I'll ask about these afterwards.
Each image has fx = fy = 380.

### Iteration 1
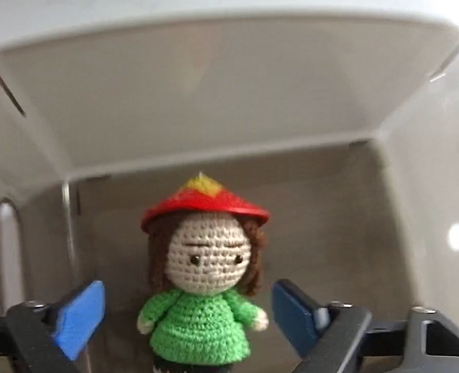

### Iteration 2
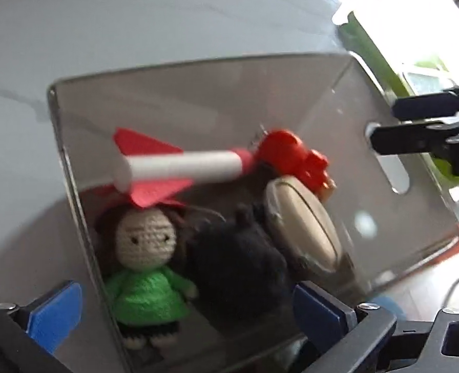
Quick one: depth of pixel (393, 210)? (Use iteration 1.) 29.4cm or so.
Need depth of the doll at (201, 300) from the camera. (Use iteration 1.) 19.7cm, roughly.
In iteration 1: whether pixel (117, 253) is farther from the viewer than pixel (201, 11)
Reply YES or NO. NO
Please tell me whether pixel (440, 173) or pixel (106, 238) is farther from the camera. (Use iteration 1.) That's pixel (440, 173).
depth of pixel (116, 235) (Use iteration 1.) It's about 25.4cm away.
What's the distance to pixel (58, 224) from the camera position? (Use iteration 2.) Somewhere near 33.5cm.
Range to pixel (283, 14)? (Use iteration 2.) Looks like 61.4cm.
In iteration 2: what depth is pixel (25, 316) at 9.3cm, roughly.
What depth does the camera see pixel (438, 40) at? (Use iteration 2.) About 181.2cm.
